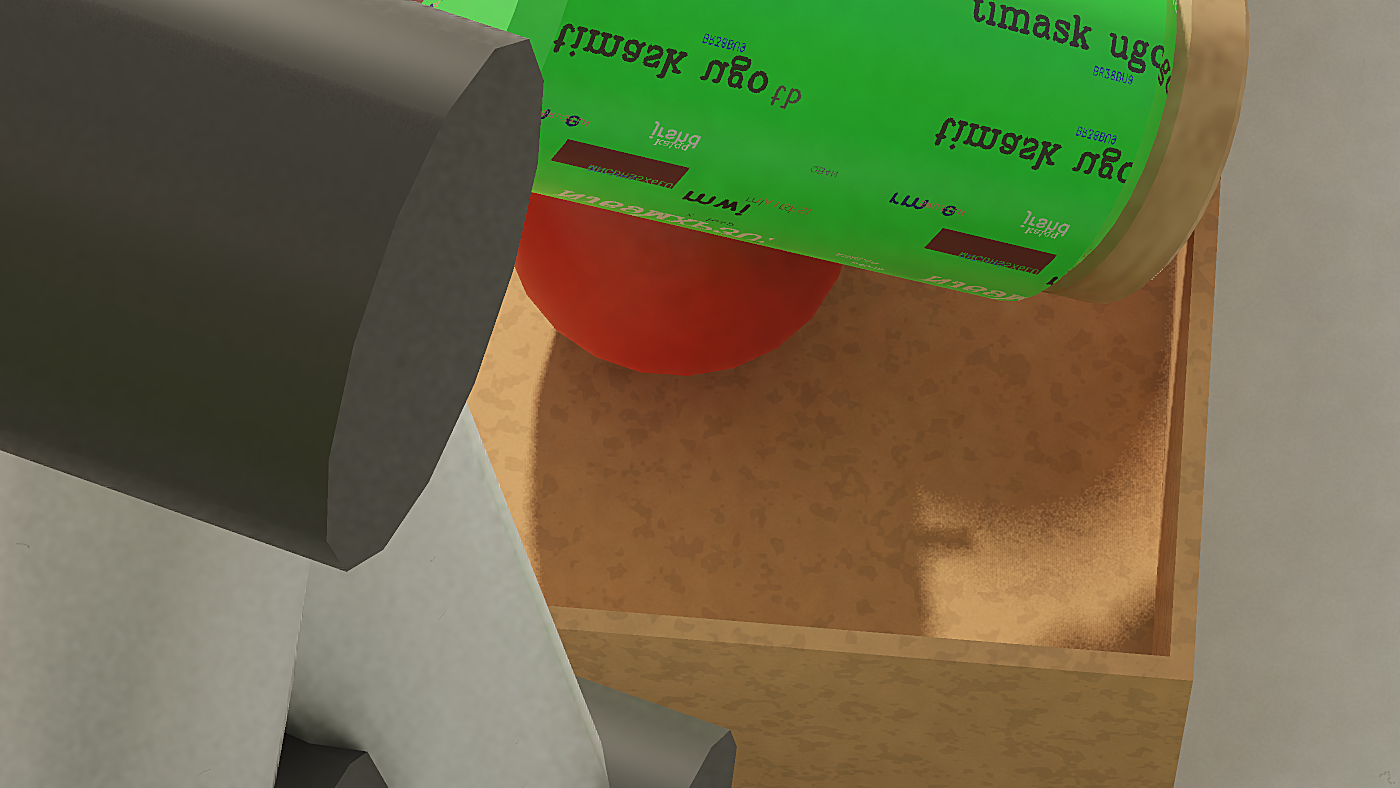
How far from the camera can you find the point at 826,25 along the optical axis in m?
0.846

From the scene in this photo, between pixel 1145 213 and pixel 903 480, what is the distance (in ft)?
0.348

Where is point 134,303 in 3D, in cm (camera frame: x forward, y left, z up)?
(45.8, 5.1, 0.8)

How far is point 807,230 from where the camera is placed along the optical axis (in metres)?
0.874

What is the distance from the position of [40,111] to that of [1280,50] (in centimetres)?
58.7

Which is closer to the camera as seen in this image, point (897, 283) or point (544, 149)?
point (544, 149)

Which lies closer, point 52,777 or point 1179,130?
point 52,777

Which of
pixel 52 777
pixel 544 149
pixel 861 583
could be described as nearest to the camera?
pixel 52 777

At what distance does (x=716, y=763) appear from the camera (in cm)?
73.3

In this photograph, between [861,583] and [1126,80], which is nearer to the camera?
[1126,80]

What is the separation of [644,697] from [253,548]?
1.291 feet

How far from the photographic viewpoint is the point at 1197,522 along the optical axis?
2.901 ft

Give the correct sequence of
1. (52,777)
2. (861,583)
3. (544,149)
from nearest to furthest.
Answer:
(52,777), (544,149), (861,583)

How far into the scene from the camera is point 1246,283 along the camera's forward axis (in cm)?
99.2

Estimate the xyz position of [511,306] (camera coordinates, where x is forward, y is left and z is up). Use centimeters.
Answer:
(98.8, 3.7, 1.7)

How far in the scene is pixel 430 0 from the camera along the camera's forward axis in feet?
2.861

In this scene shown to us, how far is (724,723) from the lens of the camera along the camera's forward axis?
906 millimetres

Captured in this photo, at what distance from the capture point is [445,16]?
47.7cm

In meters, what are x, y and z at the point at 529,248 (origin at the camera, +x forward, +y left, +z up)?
(0.940, 0.032, 0.027)

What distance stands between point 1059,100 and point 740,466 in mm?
136

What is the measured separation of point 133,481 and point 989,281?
43.1 cm

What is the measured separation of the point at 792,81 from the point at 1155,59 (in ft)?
0.222

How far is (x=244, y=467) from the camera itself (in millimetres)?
463
